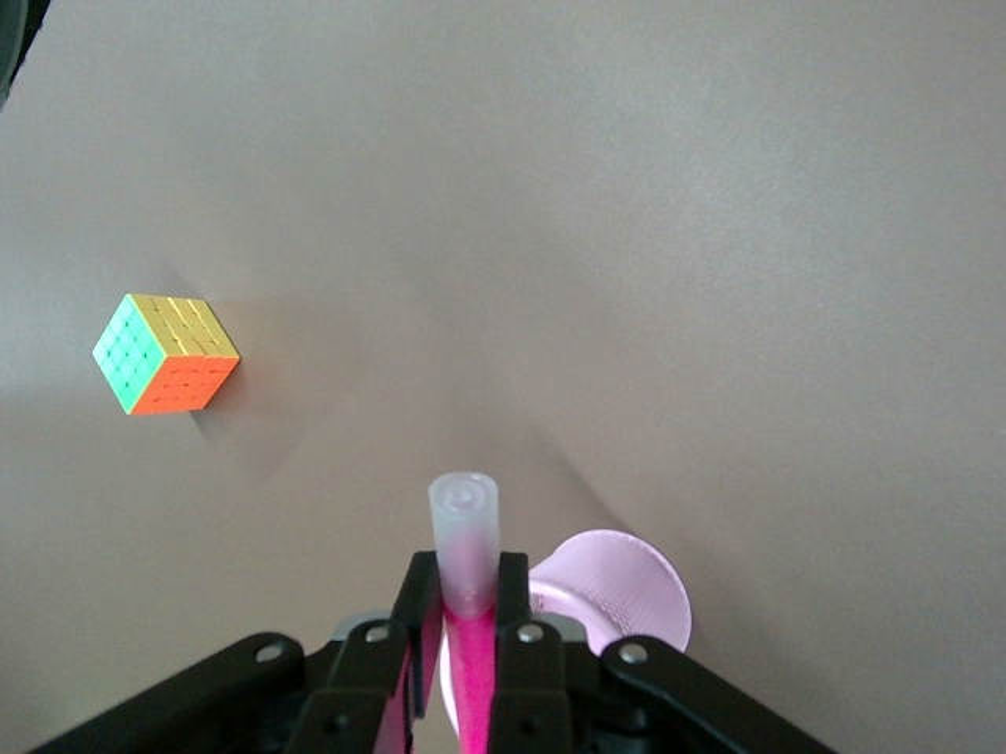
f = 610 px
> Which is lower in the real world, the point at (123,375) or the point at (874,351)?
point at (874,351)
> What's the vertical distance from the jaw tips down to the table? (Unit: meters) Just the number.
0.165
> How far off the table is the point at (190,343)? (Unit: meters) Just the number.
0.034
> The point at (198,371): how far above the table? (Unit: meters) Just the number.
0.026
